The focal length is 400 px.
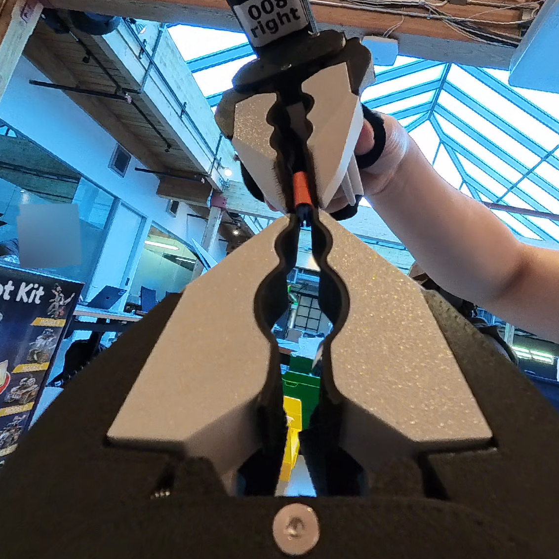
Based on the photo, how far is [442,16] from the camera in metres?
2.272

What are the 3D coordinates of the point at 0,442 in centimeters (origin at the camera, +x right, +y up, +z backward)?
(-26.9, -15.7, -42.7)

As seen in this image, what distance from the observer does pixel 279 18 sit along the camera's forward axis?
23.4cm

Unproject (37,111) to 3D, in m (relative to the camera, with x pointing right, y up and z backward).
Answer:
(-2.795, 1.993, -4.771)

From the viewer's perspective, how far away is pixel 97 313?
2.780 m

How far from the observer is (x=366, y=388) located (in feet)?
0.239

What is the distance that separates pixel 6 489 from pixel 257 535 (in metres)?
0.039

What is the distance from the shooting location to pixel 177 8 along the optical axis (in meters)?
2.693

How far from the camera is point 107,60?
14.905ft

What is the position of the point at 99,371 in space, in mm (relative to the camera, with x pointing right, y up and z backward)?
(-34, -17, -80)

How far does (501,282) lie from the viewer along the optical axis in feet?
1.256

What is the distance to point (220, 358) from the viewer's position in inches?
3.19

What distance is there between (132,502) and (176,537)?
11 mm

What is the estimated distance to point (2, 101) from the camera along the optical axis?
4351mm
